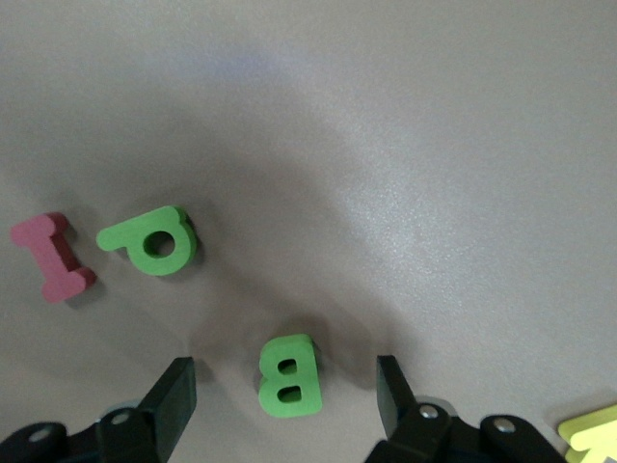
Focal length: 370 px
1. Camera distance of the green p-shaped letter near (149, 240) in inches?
5.6 inches
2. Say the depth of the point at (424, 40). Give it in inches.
5.4 inches
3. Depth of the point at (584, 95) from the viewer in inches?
5.6 inches
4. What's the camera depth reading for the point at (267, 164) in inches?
5.6 inches
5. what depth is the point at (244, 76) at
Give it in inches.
5.4 inches
